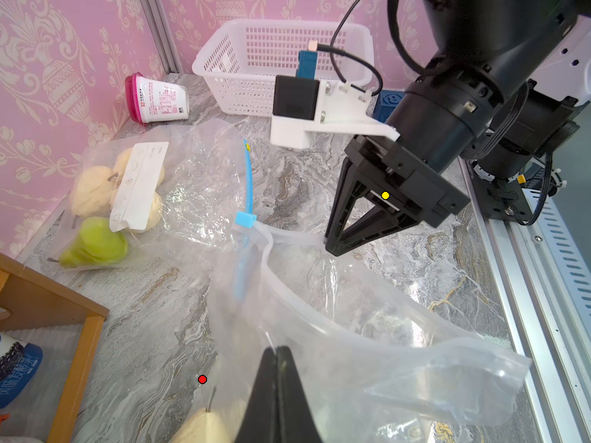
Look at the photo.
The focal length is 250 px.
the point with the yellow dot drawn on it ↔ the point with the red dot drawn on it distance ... 11.2 inches.
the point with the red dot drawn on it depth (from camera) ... 11.6 inches.
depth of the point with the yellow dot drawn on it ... 7.5 inches.
